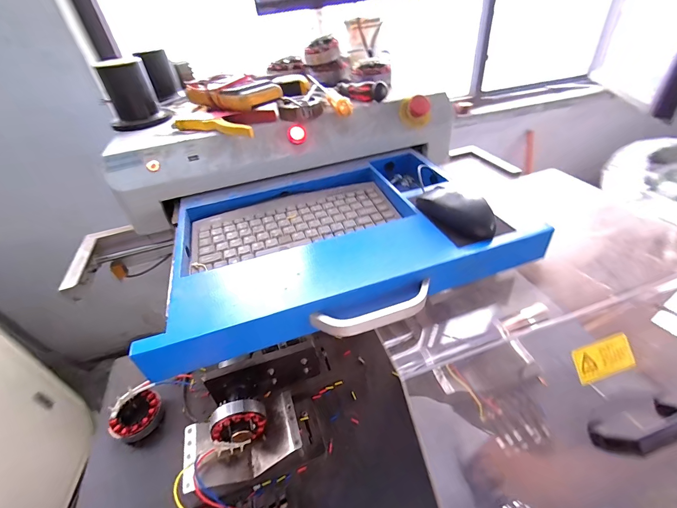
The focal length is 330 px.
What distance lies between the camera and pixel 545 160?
68.65 inches

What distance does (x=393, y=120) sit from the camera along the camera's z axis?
0.589 meters

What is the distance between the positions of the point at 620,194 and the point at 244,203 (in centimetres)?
151.6

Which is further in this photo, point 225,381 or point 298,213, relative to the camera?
point 225,381

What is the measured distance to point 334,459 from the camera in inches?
21.23

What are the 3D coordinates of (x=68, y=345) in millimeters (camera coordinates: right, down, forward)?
(-1430, 484, 1725)

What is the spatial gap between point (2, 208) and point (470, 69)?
2.108 m

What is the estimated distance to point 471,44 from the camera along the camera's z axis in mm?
1312

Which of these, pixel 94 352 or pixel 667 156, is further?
pixel 94 352

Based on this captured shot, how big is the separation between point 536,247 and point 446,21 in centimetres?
126.0

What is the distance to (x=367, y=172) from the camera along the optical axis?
1.830 ft

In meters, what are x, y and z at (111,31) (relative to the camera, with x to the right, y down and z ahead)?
(-0.751, -0.736, 1.077)

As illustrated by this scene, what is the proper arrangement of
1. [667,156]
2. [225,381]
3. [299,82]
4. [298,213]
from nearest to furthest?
[298,213] → [225,381] → [299,82] → [667,156]

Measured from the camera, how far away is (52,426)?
112.7 cm

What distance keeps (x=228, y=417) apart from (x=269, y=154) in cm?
42.5

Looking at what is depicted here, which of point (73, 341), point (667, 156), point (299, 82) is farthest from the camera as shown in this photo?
point (73, 341)

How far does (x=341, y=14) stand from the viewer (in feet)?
4.101

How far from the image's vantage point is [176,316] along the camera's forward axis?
0.329m

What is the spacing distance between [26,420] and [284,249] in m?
1.248

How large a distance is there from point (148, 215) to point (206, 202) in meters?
0.096

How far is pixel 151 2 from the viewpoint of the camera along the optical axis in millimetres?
1061

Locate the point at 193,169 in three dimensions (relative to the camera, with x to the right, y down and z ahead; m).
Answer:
(-0.226, -0.132, 0.508)

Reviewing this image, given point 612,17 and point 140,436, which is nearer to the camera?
point 140,436
